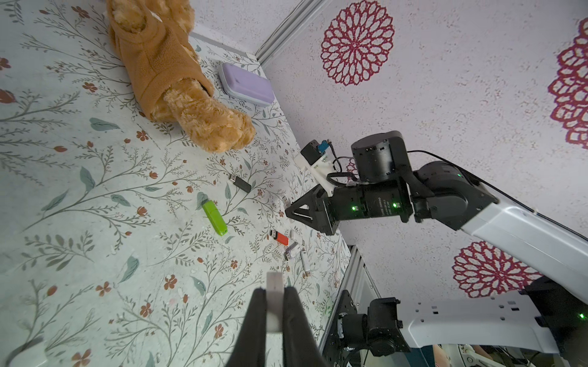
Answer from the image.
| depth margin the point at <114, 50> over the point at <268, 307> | 26 cm |
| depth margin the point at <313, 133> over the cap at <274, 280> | 68 cm |
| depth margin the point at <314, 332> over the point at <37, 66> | 19 cm |
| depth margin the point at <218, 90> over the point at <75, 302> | 29 cm |
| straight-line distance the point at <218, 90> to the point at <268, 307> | 50 cm |
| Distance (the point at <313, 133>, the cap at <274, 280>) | 72 cm |
